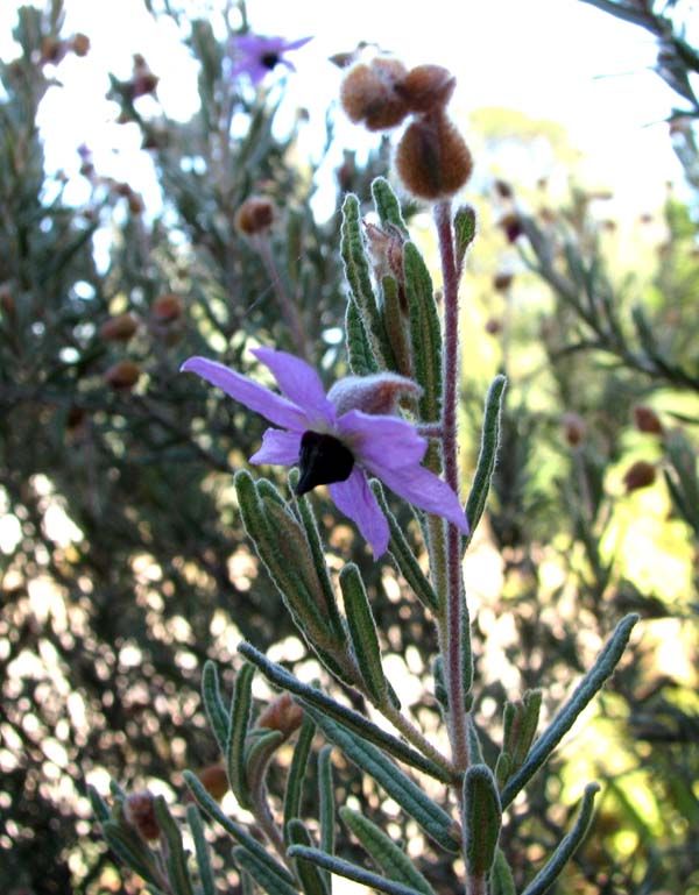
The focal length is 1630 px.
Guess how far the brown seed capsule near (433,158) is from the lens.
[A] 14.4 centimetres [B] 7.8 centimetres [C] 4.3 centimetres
A
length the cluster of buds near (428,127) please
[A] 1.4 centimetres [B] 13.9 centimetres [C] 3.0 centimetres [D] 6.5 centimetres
A
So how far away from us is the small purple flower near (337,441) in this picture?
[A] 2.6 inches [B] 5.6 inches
B
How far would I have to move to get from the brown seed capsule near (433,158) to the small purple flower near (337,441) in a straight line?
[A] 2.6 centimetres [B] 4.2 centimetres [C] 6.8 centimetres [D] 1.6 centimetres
A
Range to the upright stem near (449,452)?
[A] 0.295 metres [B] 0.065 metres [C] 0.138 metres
C
